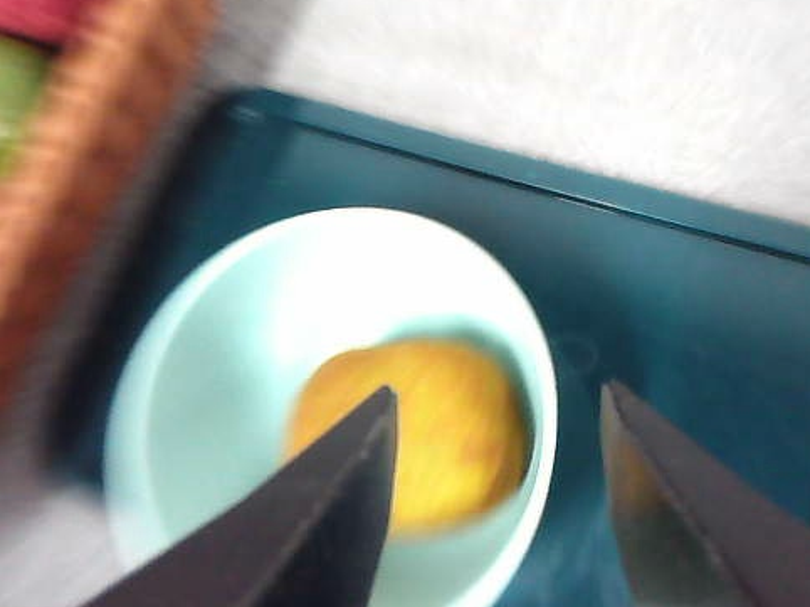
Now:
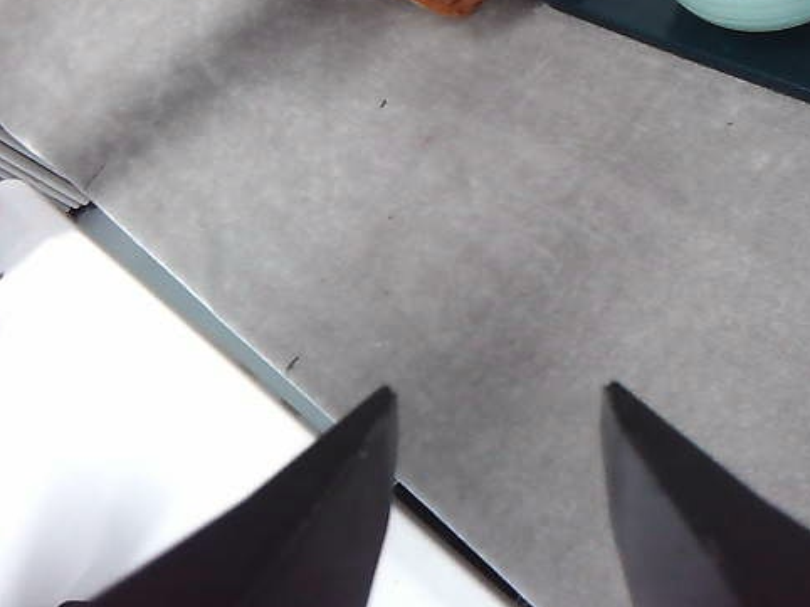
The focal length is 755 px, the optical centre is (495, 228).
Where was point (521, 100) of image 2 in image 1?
out of view
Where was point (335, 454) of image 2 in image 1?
on the gripper
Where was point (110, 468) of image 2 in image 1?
out of view
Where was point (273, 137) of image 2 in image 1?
out of view
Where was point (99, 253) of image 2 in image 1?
out of view
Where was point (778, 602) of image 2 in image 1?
on the gripper
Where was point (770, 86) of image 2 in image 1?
out of view
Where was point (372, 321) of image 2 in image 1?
out of view
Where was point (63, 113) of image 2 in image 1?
out of view
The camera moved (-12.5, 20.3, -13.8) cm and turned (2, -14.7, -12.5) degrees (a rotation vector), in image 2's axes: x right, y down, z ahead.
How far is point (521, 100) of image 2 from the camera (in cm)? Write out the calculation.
In image 1: out of view, so can't triangulate
Depth ≈ 41.4 cm
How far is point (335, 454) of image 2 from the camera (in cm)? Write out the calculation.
In image 1: it moves with the camera, so can't triangulate
Depth ≈ 9.7 cm
